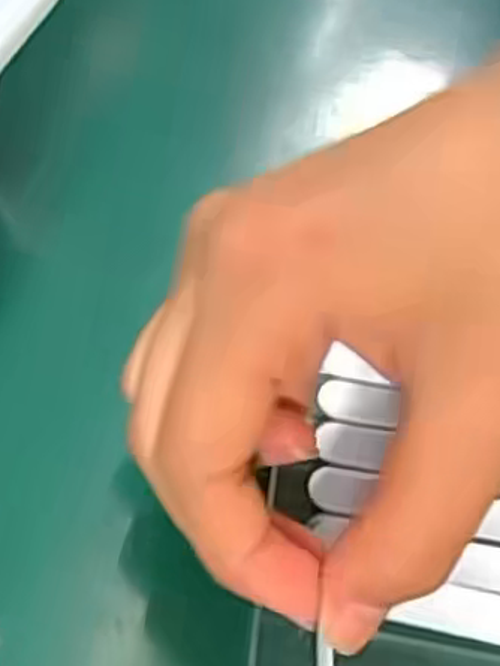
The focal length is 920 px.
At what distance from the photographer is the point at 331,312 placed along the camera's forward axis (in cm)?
16.0

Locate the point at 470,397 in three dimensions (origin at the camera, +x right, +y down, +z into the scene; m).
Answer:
(0.038, 0.011, 0.163)

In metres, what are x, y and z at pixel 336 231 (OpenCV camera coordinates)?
(0.014, -0.018, 0.156)

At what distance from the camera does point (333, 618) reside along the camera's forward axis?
0.585 feet

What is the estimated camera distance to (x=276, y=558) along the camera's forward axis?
17.5 centimetres

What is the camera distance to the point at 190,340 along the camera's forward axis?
16.4cm

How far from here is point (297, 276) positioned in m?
0.157

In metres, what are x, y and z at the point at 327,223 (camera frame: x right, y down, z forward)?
(0.013, -0.019, 0.156)

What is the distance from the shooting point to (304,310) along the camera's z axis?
0.159 m

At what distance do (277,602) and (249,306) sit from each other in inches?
2.25

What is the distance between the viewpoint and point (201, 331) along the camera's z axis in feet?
0.533

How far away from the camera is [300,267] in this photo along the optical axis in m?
0.156

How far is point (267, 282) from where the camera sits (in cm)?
15.7
